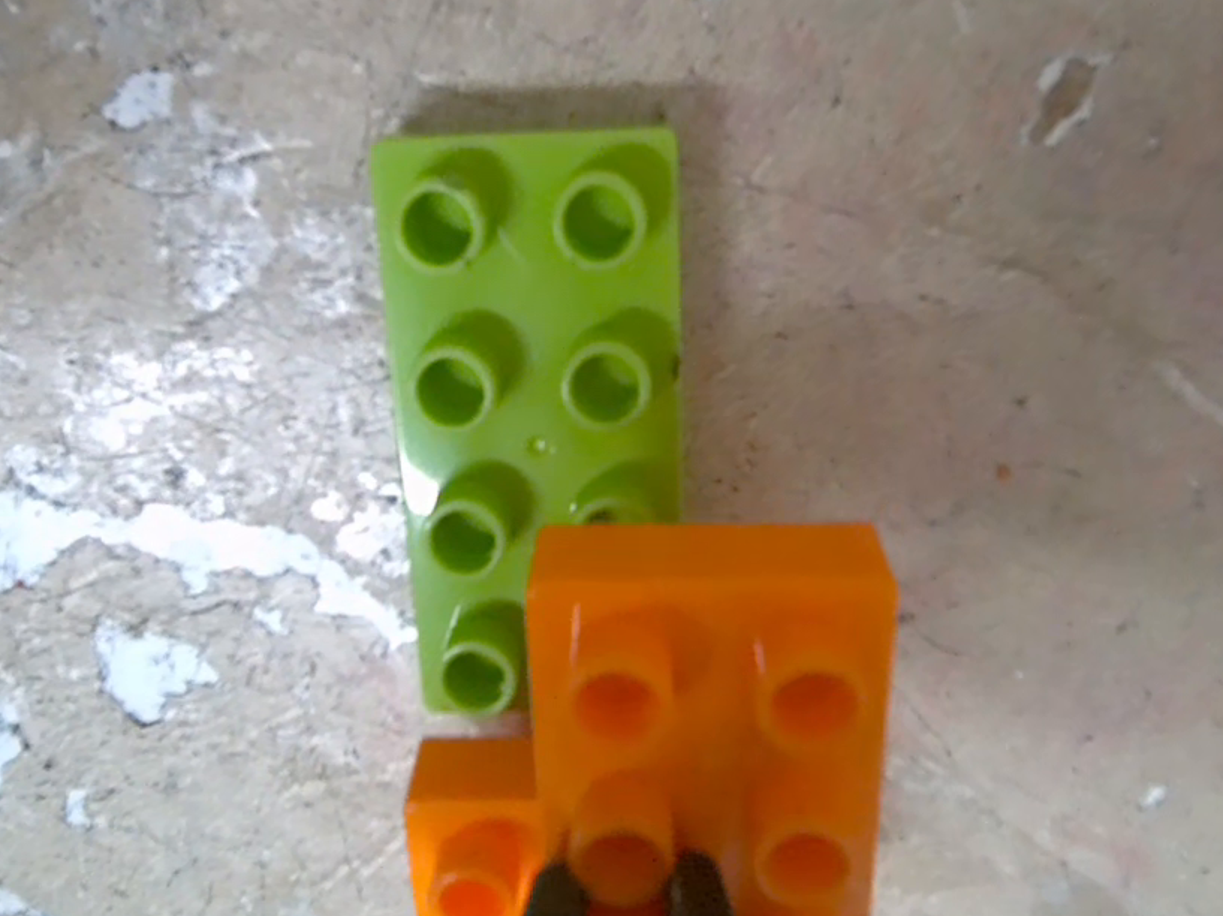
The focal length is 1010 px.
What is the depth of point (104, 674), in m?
0.13
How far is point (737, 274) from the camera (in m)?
0.12
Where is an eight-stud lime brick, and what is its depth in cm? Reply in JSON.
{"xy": [521, 226], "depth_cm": 10.4}
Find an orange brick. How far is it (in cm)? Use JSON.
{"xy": [711, 644], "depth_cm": 8.7}
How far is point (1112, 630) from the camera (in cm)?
12.5
